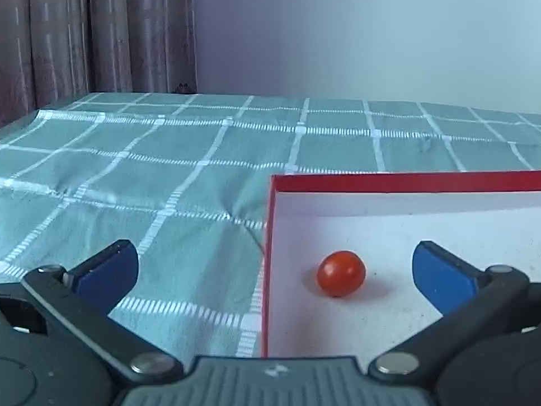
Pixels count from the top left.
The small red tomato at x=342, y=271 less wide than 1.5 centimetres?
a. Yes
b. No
b.
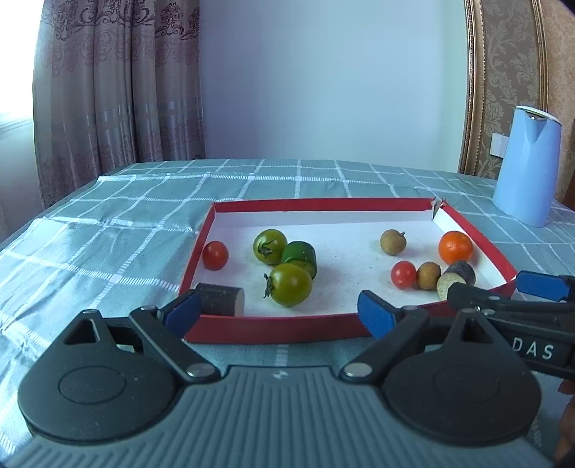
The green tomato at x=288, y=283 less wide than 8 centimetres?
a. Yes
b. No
a.
